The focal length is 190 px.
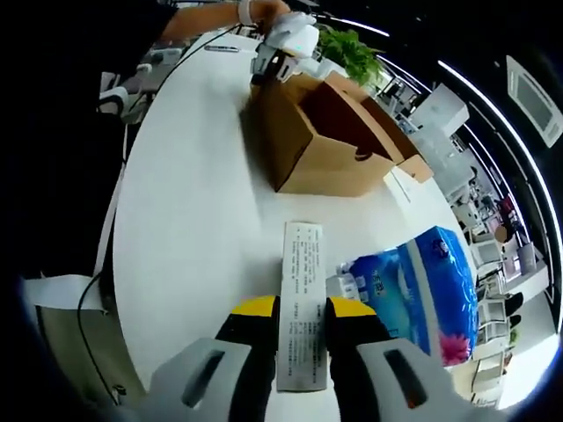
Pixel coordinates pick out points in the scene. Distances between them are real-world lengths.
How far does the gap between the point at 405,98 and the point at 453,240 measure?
5.758 meters

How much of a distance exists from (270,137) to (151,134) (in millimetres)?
174

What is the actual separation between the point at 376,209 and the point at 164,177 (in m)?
0.330

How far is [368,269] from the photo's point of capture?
0.179m

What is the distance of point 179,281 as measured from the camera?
0.416 ft

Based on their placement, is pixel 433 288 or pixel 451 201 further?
pixel 451 201

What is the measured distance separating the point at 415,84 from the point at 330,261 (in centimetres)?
574.0

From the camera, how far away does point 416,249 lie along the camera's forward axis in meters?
0.139

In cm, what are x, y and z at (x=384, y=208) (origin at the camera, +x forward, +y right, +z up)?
(33.2, 17.6, 0.9)

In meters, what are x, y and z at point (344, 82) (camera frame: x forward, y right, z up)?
(0.379, 0.129, 0.339)

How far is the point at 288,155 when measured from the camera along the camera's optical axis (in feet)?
0.653

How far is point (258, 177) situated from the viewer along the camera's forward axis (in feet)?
0.744

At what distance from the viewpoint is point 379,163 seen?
8.78 inches

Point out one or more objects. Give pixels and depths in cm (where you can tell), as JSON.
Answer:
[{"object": "lid", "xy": [400, 158]}, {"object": "blue soft tissue pack", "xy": [422, 290], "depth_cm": 12.6}, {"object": "long white printed paper slip", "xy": [299, 299], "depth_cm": 10.0}, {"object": "plant", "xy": [352, 53]}]

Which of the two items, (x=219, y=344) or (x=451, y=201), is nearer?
(x=219, y=344)

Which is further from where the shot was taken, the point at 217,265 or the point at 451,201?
the point at 451,201

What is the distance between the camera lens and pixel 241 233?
0.179m

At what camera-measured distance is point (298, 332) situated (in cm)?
8.8
